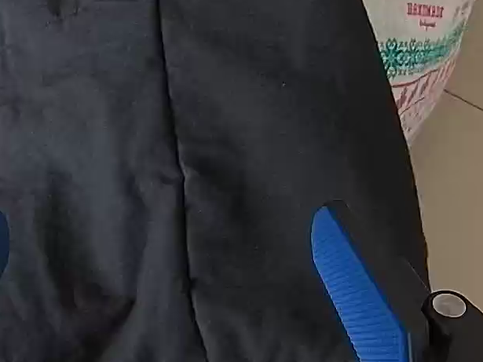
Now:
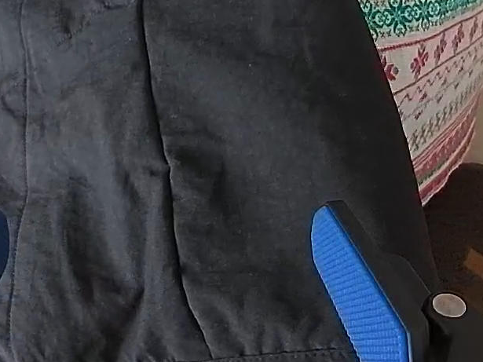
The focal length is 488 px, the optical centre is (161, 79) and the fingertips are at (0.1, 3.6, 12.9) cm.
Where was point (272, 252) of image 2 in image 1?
[291, 270]
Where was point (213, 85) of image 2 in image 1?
[239, 99]
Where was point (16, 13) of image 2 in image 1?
out of view
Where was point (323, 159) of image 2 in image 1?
[350, 185]
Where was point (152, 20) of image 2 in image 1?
[172, 19]
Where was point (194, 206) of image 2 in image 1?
[211, 218]
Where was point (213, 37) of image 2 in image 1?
[242, 49]
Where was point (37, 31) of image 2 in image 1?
[16, 7]
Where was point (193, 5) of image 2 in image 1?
[219, 13]
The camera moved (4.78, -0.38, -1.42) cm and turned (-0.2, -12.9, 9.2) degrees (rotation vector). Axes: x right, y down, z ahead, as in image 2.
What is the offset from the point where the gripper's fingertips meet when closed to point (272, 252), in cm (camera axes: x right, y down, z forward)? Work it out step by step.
Same point in image 1: (291, 270)
Lens distortion: large, but it mostly cancels out here
Without the rotation = (291, 270) rotated by (0.2, 12.9, -9.2) degrees = (451, 252)
Shift in x = 451 − 272 = 179 px
Pixels from centre = 451 − 161 = 290 px
Depth = (focal length × move right − pixels from centre × move ahead) ÷ shift = (488 × 4.78 − 290 × (-1.42)) ÷ 179 = (2332.64 − (-411.8)) ÷ 179 = 2744.44 ÷ 179 = 15.3 cm
Right of the camera ≈ 3.7 cm
Down from the camera ≈ 5.8 cm
From the fingertips = (right, down, depth) − fingertips = (3.7, 5.8, 15.3) − (0.1, 3.6, 12.9) = (3.6, 2.2, 2.4) cm
Would the fingertips close on that exact spot? no
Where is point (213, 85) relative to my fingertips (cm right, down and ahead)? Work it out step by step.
Same point in image 1: (239, 99)
Lens distortion: small
Without the rotation = (239, 99) rotated by (0.2, 12.9, -9.2) degrees = (360, 76)
Shift in x = 360 − 213 = 147 px
Pixels from centre = 360 − 161 = 199 px
Depth = (focal length × move right − pixels from centre × move ahead) ÷ shift = (488 × 4.78 − 199 × (-1.42)) ÷ 147 = (2332.64 − (-282.58)) ÷ 147 = 2615.22 ÷ 147 = 17.8 cm
Right of the camera = (x − centre x) × depth ÷ focal length = (213 − 161) × 17.8 ÷ 488 = 1.9 cm
Down from the camera = (y − centre y) × depth ÷ focal length = (85 − 79) × 17.8 ÷ 488 = 0.2 cm
From the fingertips = (right, down, depth) − fingertips = (1.9, 0.2, 17.8) − (0.1, 3.6, 12.9) = (1.8, -3.4, 4.9) cm
Would the fingertips close on that exact spot? no
